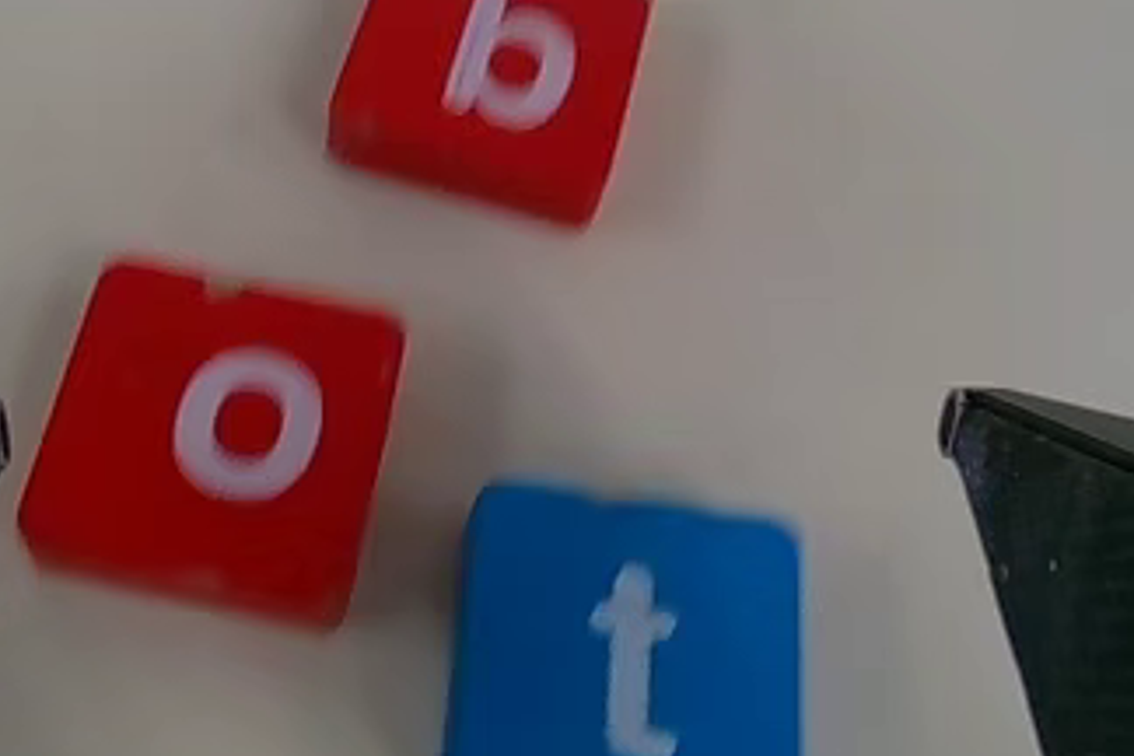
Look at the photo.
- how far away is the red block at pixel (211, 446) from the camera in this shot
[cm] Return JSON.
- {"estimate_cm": 13.3}
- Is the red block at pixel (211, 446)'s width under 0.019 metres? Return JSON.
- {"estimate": false}
